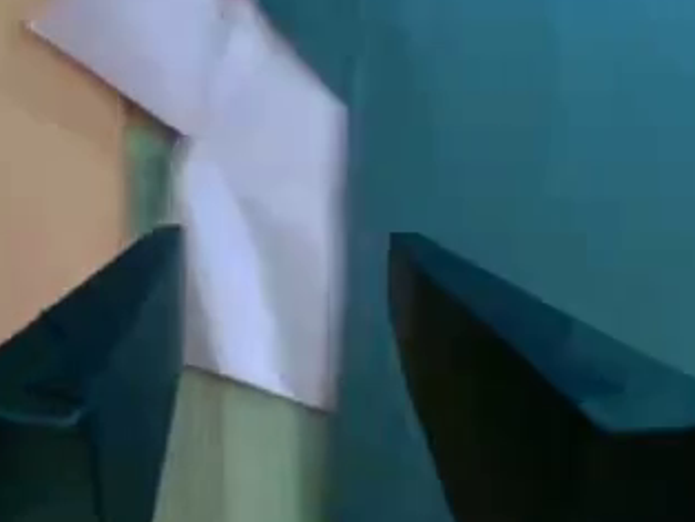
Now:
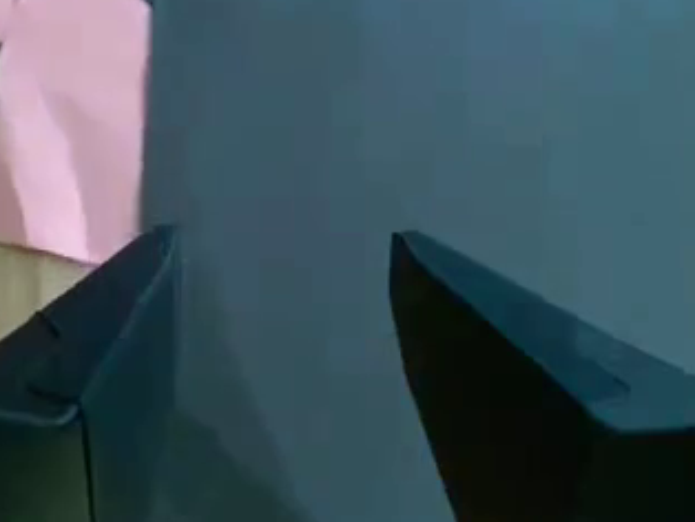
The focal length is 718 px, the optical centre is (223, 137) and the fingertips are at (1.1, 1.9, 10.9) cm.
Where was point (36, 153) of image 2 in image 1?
[223, 260]
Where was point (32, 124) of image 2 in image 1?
[218, 226]
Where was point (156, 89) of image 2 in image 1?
[352, 198]
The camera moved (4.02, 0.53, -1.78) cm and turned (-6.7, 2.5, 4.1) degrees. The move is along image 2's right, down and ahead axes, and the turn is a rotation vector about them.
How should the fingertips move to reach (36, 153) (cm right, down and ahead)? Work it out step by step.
In image 1: (223, 260)
Lens distortion: small
Without the rotation = (223, 260) rotated by (6.7, -2.5, -4.1) degrees = (198, 176)
Parallax in x = 198 - 36 = 162 px
Pixels from centre = 198 - 223 = -25 px
Depth = (focal length · move right - pixels from centre · move ahead) / parallax = (718 · 4.02 - (-25) · (-1.78)) / 162 = (2886.36 - 44.5) / 162 = 2841.86 / 162 = 17.5 cm
Right of the camera = (x - centre x) · depth / focal length = (36 - 223) · 17.5 / 718 = -4.6 cm
Down from the camera = (y - centre y) · depth / focal length = (153 - 137) · 17.5 / 718 = 0.4 cm
Offset = (right, down, depth) - fingertips = (-4.6, 0.4, 17.5) - (1.1, 1.9, 10.9) = (-5.7, -1.5, 6.6) cm
Would the fingertips close on that exact spot? no
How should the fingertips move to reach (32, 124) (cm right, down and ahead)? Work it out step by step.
In image 1: (218, 226)
Lens distortion: small
Without the rotation = (218, 226) rotated by (6.7, -2.5, -4.1) degrees = (190, 143)
Parallax in x = 190 - 32 = 158 px
Pixels from centre = 190 - 223 = -33 px
Depth = (focal length · move right - pixels from centre · move ahead) / parallax = (718 · 4.02 - (-33) · (-1.78)) / 158 = (2886.36 - 58.74) / 158 = 2827.62 / 158 = 17.9 cm
Right of the camera = (x - centre x) · depth / focal length = (32 - 223) · 17.9 / 718 = -4.8 cm
Down from the camera = (y - centre y) · depth / focal length = (124 - 137) · 17.9 / 718 = -0.3 cm
Offset = (right, down, depth) - fingertips = (-4.8, -0.3, 17.9) - (1.1, 1.9, 10.9) = (-5.9, -2.2, 7.0) cm
Would the fingertips close on that exact spot? no
